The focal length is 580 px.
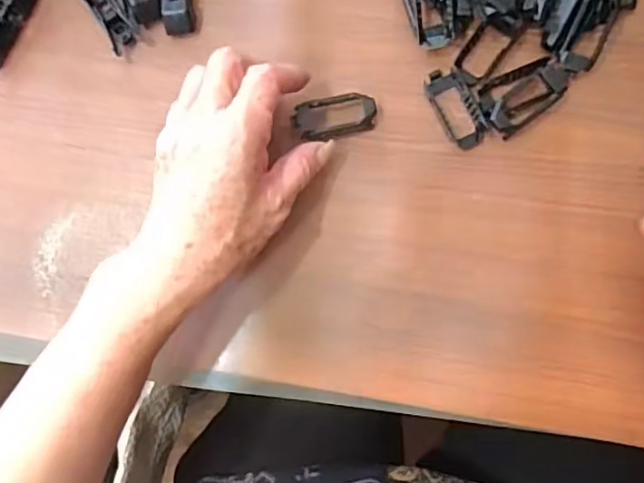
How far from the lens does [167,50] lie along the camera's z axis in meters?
0.374

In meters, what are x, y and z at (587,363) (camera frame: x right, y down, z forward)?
(0.151, 0.069, 0.329)

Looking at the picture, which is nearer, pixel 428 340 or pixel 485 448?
pixel 428 340

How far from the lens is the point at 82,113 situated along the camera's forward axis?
1.242 ft

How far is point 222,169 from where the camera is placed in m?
0.285

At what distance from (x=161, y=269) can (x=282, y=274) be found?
8.7 centimetres

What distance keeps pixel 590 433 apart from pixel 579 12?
23.7cm

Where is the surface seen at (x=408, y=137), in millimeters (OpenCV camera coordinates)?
(52, -62, 348)

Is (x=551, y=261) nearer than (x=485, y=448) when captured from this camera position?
Yes

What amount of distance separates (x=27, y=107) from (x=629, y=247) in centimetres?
38.6

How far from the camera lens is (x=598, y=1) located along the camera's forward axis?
12.94 inches

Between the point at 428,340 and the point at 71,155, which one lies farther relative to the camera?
the point at 71,155

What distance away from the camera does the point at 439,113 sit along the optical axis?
350 mm

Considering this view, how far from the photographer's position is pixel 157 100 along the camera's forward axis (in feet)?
1.242

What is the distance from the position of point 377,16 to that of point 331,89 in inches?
2.21

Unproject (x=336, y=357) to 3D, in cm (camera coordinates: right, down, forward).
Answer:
(0.8, 6.8, 33.9)

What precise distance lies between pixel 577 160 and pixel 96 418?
299 mm

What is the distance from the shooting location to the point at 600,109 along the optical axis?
35.2cm

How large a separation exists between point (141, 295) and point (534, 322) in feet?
0.722

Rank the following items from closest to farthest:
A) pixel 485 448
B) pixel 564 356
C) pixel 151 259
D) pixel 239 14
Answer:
pixel 151 259
pixel 564 356
pixel 239 14
pixel 485 448

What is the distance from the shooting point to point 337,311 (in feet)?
1.120

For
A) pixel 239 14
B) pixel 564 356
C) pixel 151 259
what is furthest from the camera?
pixel 239 14

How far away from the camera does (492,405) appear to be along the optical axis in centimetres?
33.1
